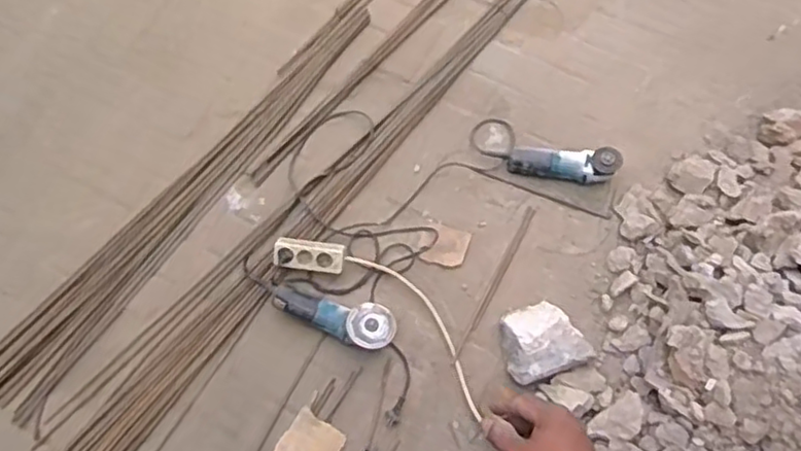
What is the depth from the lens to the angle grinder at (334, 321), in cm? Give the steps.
Opposite edges: (273, 303), (396, 326)
Real size across the view ~ 27.1 cm
Size in pixels = sqrt((396 - 273)**2 + (326 - 303)**2) = 125 px
Focal length ~ 680 px
Depth = focal length * real size / size in pixels = 680 * 27.1 / 125 = 147.4 cm
